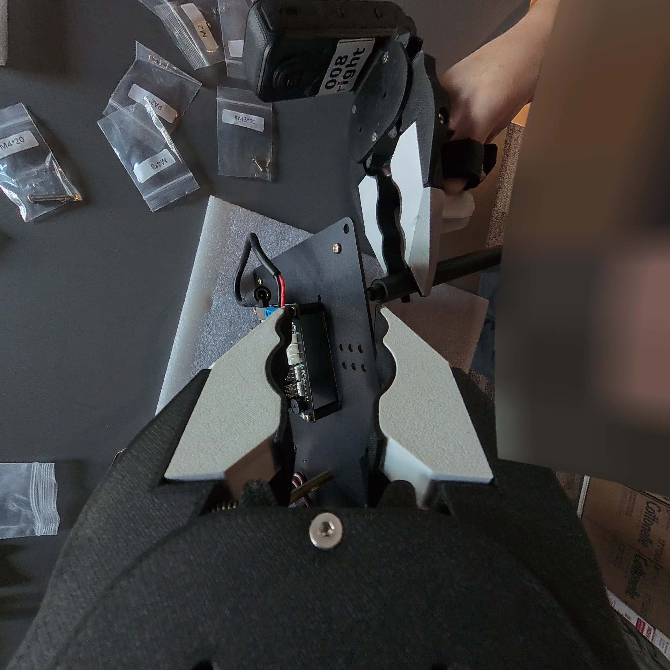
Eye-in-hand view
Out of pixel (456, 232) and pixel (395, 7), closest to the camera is pixel (395, 7).
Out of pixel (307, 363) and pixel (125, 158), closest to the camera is pixel (307, 363).
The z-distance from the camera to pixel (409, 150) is 17.3 cm.
